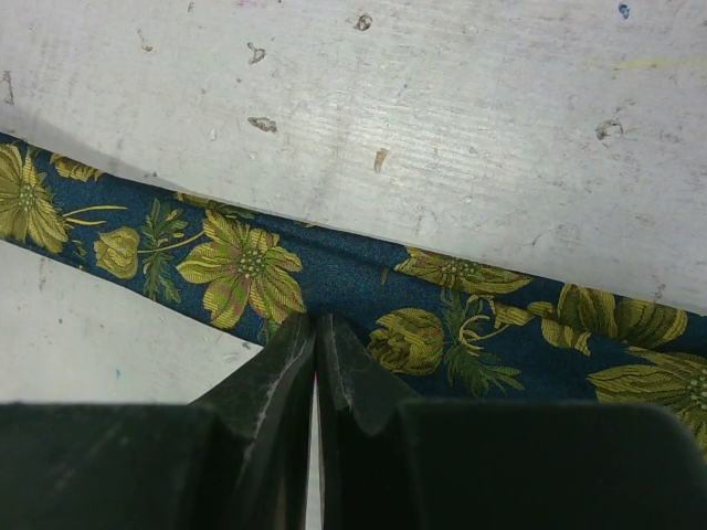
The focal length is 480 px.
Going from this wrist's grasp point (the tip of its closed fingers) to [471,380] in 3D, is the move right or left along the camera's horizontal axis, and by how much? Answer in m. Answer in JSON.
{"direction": "right", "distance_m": 0.044}

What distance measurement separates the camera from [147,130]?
0.564 ft

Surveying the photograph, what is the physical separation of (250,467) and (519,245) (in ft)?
0.356

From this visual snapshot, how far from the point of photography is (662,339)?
0.408ft

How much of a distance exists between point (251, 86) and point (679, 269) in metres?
0.138

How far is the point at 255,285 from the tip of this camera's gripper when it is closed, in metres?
0.023

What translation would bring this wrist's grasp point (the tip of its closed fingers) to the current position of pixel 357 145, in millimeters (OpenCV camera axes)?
(13, -56, 2)

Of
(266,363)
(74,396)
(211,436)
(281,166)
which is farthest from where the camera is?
(74,396)

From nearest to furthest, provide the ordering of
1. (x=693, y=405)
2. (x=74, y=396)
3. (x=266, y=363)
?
(x=266, y=363), (x=693, y=405), (x=74, y=396)

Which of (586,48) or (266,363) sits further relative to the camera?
(586,48)

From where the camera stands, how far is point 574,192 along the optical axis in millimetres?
135

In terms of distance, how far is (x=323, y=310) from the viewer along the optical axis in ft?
0.475

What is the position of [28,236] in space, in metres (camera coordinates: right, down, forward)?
(-0.123, -0.011, 0.173)

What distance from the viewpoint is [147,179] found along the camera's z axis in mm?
173

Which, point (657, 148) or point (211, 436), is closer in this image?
point (211, 436)

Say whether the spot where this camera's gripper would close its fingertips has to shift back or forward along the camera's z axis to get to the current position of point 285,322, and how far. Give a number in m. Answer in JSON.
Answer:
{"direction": "back", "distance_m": 0.019}

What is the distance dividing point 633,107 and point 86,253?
0.179m

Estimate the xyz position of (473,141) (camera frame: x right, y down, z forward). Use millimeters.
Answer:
(35, -36, 142)

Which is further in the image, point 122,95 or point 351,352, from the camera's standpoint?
point 122,95

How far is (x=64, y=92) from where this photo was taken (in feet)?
0.596

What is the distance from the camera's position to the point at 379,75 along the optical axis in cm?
14.8

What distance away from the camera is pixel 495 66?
0.457 feet

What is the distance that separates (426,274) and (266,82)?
0.272ft

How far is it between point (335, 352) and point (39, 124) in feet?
0.544

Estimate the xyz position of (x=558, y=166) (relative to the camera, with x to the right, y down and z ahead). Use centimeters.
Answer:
(5.7, -2.7, 13.6)

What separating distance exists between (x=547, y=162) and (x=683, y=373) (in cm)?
6.3

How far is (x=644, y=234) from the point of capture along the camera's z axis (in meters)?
0.131
